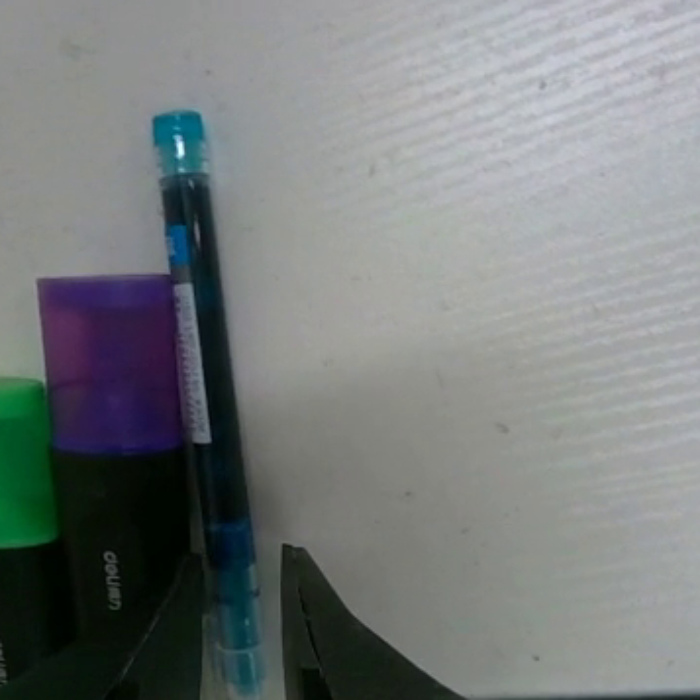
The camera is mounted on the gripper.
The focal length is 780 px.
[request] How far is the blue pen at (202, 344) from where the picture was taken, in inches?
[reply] 5.7
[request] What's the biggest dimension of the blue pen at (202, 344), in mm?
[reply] 116
